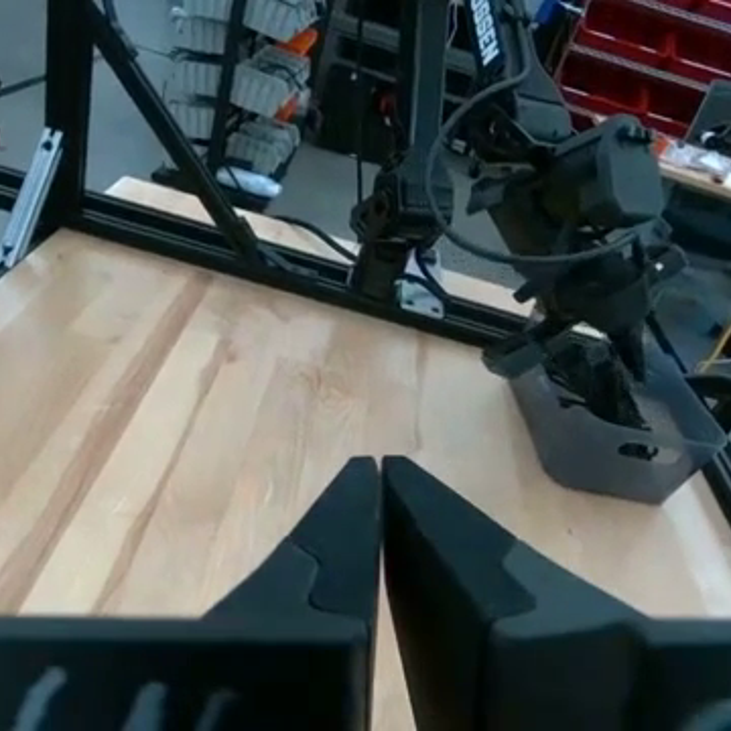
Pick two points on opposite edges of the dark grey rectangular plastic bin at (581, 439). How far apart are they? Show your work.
Physical span ≈ 15.7 cm
Edge pixels: (541, 458), (698, 397)
Span in pixels = √((698 − 541)² + (458 − 397)²) = 168 px
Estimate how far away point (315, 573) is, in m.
0.066
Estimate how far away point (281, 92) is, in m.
2.500
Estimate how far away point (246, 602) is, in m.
0.061
